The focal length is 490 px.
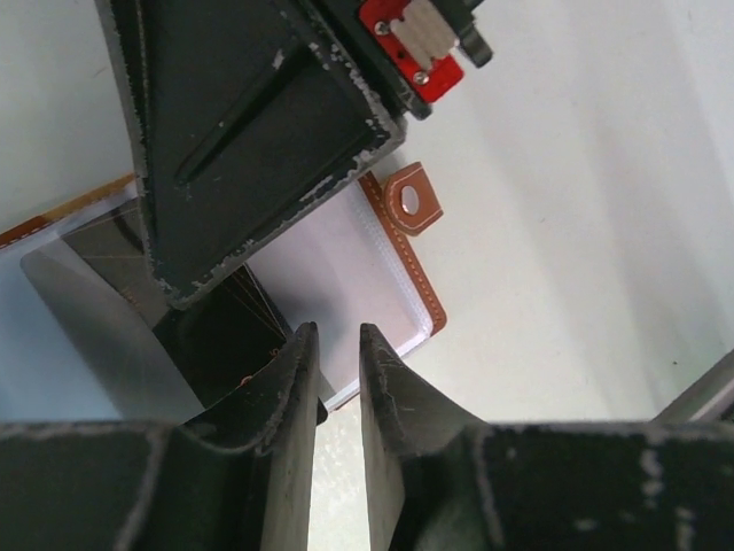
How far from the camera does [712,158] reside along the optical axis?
27.3cm

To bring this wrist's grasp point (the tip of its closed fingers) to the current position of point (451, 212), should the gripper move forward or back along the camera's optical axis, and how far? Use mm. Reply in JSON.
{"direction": "forward", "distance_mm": 53}

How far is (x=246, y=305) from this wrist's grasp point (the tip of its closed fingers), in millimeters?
31

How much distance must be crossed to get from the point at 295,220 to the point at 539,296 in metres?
0.150

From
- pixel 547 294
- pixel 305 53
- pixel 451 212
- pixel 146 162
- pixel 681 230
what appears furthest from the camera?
pixel 681 230

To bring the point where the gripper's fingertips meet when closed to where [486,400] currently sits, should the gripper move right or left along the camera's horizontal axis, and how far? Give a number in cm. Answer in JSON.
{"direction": "right", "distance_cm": 5.9}

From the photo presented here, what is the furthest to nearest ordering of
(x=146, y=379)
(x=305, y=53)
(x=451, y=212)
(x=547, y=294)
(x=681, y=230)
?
(x=681, y=230) → (x=547, y=294) → (x=451, y=212) → (x=146, y=379) → (x=305, y=53)

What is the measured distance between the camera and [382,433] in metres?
0.074

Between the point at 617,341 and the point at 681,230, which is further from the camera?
the point at 681,230

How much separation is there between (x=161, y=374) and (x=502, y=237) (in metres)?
0.145

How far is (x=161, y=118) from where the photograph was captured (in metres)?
0.104

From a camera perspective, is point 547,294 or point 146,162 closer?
point 146,162

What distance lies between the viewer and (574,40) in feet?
0.764

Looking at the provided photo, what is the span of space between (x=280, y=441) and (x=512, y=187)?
0.177 m

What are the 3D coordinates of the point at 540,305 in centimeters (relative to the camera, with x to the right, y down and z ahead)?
(7.6, 1.3, 22.0)

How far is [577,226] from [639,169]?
0.169 ft

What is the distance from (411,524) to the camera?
57mm

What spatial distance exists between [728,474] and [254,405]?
0.226ft

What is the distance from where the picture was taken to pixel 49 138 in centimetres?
14.3

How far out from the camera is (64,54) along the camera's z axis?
14.5 centimetres

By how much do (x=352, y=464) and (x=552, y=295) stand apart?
0.376 ft

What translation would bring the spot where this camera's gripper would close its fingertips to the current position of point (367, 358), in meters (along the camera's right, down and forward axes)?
(0.009, 0.001, -0.032)

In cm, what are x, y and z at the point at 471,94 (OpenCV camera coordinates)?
(4.4, -7.5, 20.8)

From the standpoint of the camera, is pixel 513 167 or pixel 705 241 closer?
pixel 513 167

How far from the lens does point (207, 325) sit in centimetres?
14.8

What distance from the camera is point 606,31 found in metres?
0.242

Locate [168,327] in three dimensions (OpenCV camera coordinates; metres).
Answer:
(-0.060, 0.016, 0.144)
